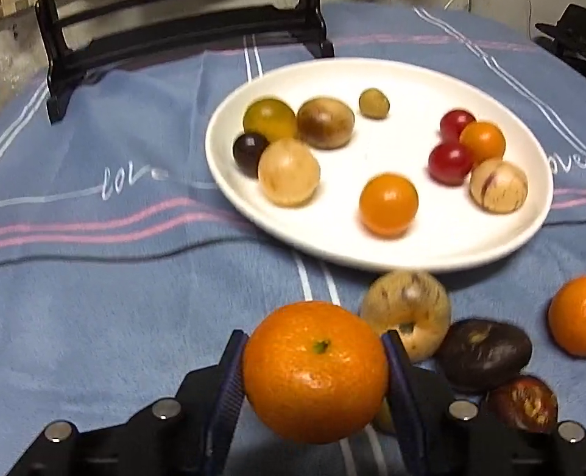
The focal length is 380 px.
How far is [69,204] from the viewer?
0.26 m

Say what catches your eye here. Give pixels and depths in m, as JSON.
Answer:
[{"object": "dark brown fruit", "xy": [484, 353], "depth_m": 0.142}, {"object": "tan fruit", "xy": [408, 311], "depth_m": 0.156}, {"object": "white plate", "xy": [508, 247], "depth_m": 0.177}, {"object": "blue tablecloth", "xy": [70, 320], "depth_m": 0.189}]

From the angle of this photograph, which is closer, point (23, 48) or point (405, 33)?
point (405, 33)

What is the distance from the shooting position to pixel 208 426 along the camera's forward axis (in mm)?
75

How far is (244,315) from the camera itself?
195 mm

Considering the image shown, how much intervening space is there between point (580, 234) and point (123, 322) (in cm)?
31.5

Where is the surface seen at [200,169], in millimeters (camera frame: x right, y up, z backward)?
(-71, 52, -279)

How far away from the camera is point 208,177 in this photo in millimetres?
273

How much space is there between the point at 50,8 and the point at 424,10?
1.963ft

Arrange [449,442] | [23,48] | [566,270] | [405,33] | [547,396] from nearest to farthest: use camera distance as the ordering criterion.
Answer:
[449,442] → [547,396] → [566,270] → [405,33] → [23,48]

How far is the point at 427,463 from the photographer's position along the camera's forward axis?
6.3cm

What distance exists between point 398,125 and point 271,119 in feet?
0.38

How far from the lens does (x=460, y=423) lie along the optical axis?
0.07m

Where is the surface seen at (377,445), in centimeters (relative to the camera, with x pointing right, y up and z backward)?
(3.7, -9.3, -14.6)

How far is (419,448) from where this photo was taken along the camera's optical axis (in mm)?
69

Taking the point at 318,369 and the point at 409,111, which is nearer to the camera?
the point at 318,369

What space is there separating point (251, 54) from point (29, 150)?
0.977 feet

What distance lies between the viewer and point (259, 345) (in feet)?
0.33
